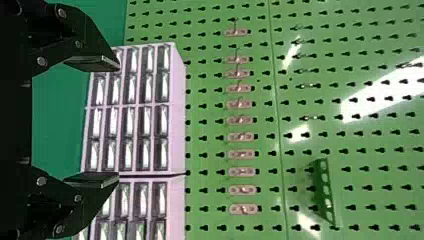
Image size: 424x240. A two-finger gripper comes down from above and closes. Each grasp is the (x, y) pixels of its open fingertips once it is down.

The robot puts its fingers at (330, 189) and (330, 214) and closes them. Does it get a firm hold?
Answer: No

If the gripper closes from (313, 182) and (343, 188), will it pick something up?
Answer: Yes

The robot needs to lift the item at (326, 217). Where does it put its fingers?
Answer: [[313, 188], [343, 186]]

